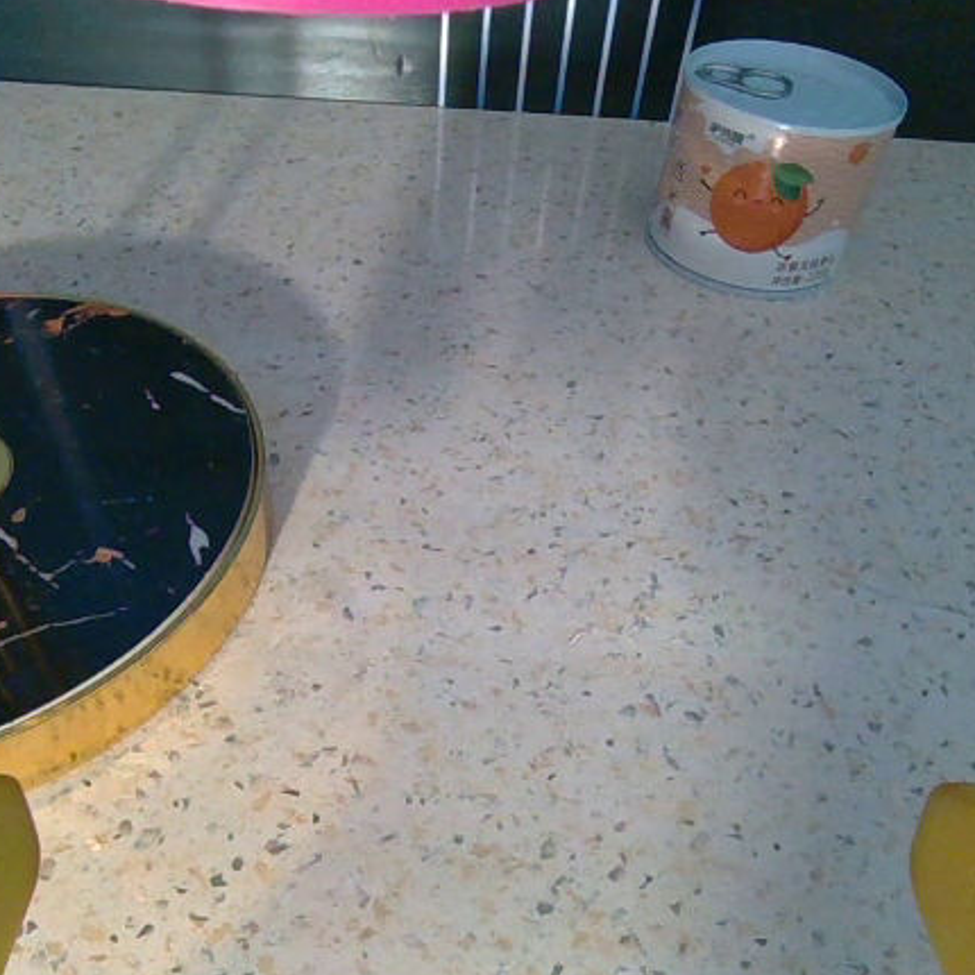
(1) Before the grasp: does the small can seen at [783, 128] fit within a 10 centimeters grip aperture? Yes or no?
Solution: yes
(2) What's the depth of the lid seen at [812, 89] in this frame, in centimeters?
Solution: 30.2 centimeters
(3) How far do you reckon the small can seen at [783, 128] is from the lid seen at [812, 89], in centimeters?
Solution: 3.7 centimeters
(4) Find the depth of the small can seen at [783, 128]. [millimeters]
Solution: 279 millimeters
